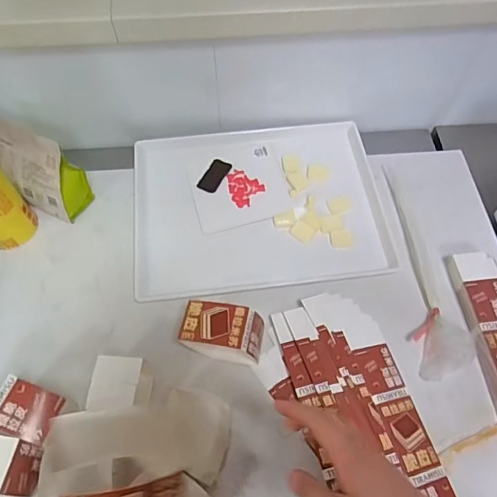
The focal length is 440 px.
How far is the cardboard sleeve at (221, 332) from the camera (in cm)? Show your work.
Opposite edges: (181, 324), (263, 338)
Actual size: about 12.1 cm
Apparent size = sqrt((263 - 181)^2 + (338 - 324)^2) = 83 px
Distance = focal length * actual size / apparent size = 440 * 12.1 / 83 = 64.1 cm
